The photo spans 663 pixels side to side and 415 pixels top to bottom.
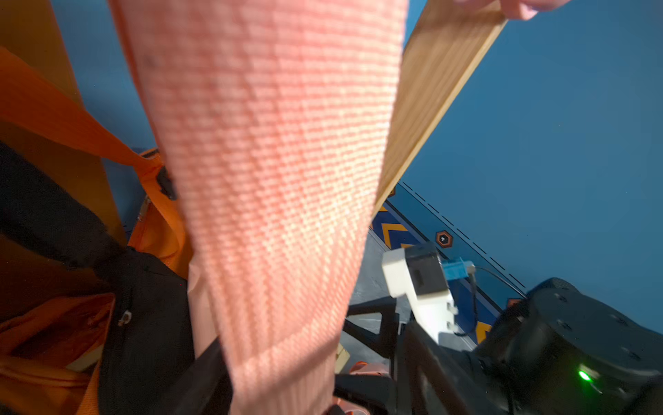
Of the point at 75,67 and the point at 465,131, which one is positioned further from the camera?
the point at 465,131

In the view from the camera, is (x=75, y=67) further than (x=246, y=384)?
Yes

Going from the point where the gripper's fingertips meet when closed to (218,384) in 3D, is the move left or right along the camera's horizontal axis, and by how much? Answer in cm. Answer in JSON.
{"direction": "left", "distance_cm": 3.3}

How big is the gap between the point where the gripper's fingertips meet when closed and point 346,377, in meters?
0.111

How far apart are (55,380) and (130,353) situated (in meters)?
0.072

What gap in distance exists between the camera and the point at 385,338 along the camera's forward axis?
0.267 meters

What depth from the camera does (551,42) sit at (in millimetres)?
396

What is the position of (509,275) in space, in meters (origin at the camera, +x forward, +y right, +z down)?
(0.511, 0.408, 0.148)

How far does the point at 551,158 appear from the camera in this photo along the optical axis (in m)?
0.425

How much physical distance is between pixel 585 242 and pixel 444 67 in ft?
1.604

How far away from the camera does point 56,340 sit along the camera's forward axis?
29.4 cm

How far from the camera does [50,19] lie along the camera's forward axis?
6.74 inches

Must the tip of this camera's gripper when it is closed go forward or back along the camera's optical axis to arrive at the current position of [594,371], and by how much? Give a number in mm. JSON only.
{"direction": "forward", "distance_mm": 32}

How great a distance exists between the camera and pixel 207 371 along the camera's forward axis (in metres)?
0.067

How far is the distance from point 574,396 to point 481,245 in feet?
1.521

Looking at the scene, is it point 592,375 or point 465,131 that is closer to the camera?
point 592,375

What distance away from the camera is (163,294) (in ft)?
0.769

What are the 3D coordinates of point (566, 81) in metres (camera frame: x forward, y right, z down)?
(0.392, 0.410, -0.194)

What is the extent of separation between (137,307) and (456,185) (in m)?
0.611

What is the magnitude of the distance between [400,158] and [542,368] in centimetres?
16.0

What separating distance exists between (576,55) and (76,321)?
2.747ft

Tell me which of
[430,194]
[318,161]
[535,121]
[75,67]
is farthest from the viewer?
[430,194]

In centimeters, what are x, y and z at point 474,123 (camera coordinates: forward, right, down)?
(50.5, 32.7, -16.2)

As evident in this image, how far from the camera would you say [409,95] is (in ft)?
0.567

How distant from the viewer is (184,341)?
0.257 m

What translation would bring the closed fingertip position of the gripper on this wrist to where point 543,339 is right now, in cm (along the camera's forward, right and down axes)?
(5.2, 13.9, 3.0)

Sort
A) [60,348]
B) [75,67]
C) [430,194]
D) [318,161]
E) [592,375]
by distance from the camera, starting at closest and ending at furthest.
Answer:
1. [318,161]
2. [592,375]
3. [75,67]
4. [60,348]
5. [430,194]
